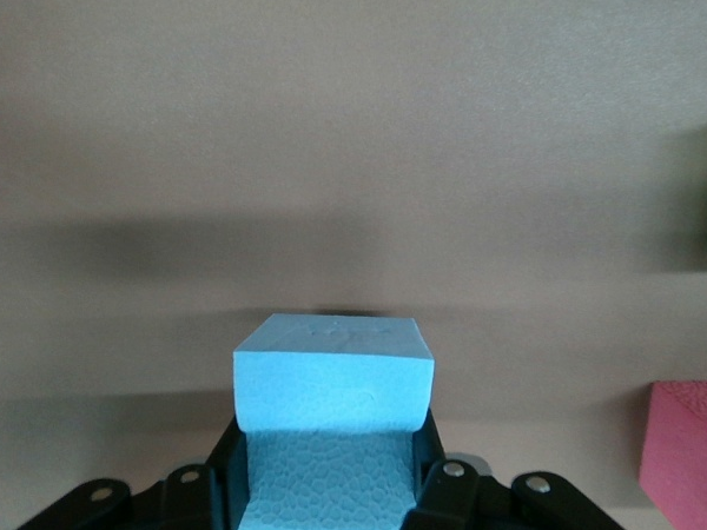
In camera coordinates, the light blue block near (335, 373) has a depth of 0.132 metres.
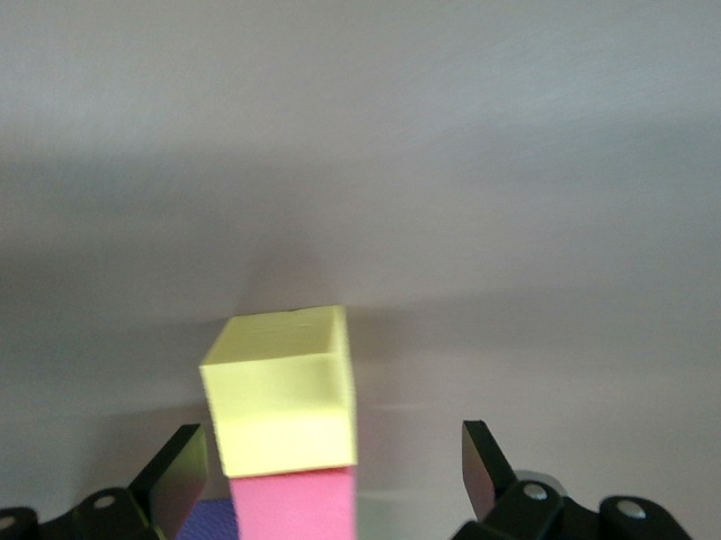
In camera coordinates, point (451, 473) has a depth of 0.287 metres.
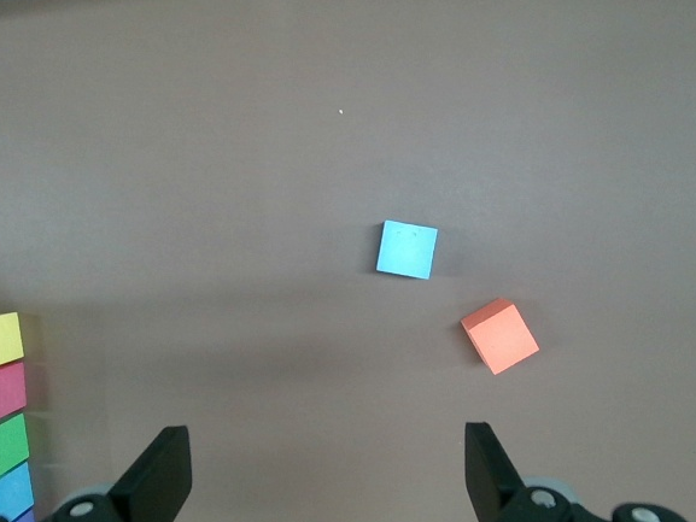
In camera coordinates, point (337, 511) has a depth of 0.614 metres.
